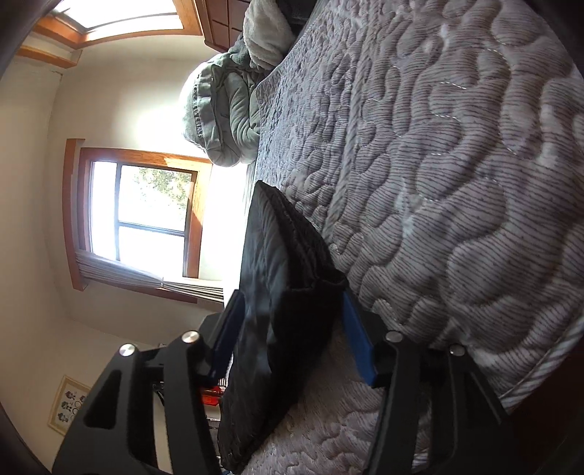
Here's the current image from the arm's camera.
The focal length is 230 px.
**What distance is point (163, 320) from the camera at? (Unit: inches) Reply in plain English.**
Point (163, 320) has a depth from the camera of 98.1in.

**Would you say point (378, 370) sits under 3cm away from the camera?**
nope

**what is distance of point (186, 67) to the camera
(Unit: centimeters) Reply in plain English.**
The camera sees point (186, 67) at a depth of 159.9cm.

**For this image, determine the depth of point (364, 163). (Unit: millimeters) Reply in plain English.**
Looking through the camera, point (364, 163) is about 123mm away.

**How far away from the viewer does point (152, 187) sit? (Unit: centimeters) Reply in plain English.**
The estimated depth of point (152, 187) from the camera is 205.0cm.

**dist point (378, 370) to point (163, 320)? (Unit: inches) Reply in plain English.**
A straight line from point (378, 370) to point (163, 320) would be 125.2in long.

